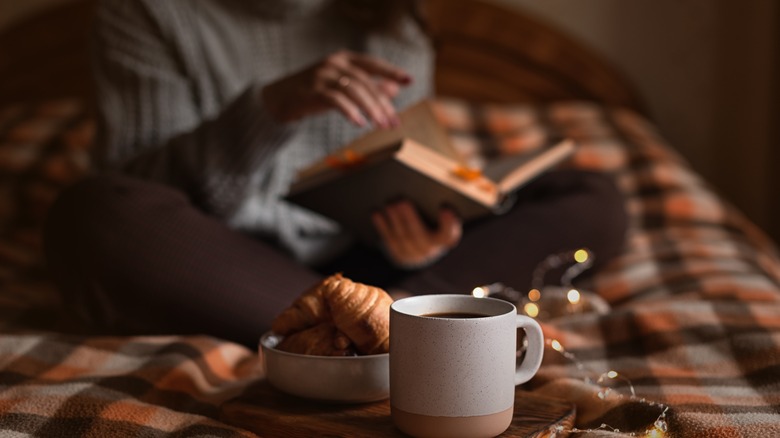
Which one is farther, camera-wise: the white ceramic bowl at (326,374) or the dark leggings at (252,279)?
A) the dark leggings
B) the white ceramic bowl
A)

Say the depth of the open book at (414,175).
A) 248.5 cm
B) 118.1 cm
C) 1100.0 cm
D) 522.8 cm
B)

